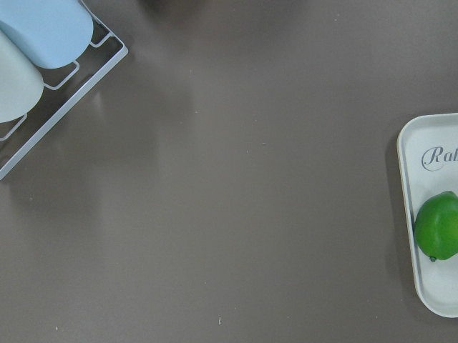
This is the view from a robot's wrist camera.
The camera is 389 mm above the table.
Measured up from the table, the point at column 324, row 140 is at 0 mm.
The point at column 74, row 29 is 102 mm above the table.
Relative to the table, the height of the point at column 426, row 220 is 34 mm.
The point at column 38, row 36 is 118 mm above the table.
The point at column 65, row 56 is 92 mm above the table.
